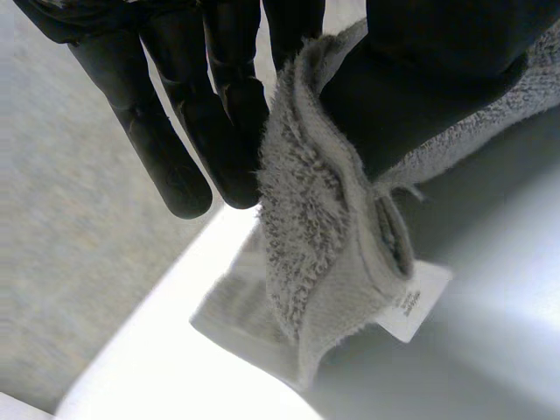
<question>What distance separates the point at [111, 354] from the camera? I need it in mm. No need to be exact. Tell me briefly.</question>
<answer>Maybe 571 mm.</answer>
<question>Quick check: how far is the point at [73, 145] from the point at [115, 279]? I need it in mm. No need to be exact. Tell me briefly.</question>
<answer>242 mm</answer>
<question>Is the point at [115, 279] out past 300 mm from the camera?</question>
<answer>yes</answer>
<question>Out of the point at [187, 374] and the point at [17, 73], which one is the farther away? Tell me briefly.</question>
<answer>The point at [17, 73] is farther.</answer>
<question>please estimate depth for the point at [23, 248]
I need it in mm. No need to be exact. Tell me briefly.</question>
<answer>Around 551 mm.</answer>
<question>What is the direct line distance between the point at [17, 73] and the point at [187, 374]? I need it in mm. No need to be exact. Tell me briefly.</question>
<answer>Close to 523 mm.</answer>
